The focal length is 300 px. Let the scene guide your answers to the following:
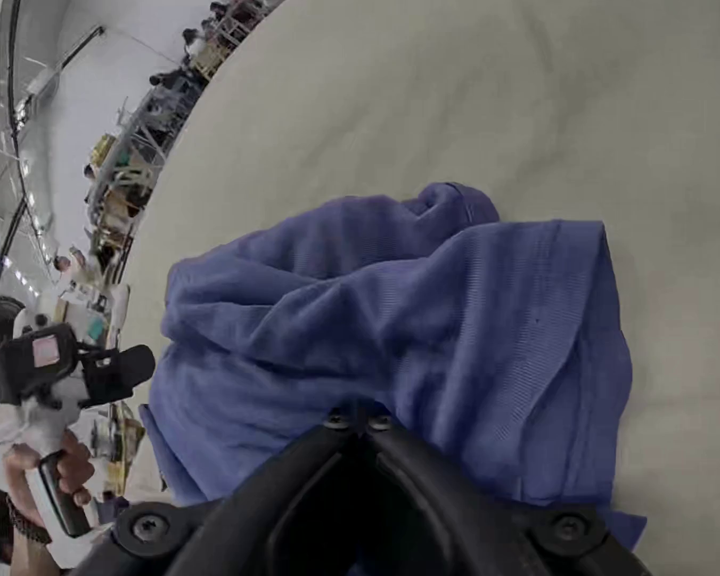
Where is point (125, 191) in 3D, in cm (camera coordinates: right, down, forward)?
(-307.4, -121.6, 304.4)

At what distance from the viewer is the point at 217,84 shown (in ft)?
2.838

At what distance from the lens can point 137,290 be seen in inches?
22.93

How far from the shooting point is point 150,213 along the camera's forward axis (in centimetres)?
77.4

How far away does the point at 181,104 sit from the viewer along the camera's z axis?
4.720m

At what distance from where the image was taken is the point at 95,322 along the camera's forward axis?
221.6 cm

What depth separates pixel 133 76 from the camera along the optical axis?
223.92 inches

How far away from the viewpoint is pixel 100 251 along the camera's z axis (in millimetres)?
3161

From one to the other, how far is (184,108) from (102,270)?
158.41 inches

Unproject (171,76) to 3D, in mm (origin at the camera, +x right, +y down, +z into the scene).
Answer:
(-3538, -3888, 3998)

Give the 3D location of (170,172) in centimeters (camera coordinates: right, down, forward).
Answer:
(-58.3, -34.5, 76.5)

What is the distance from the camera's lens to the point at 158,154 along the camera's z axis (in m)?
6.566

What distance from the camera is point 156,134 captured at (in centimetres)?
592.3

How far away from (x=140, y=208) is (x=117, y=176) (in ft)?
1.819
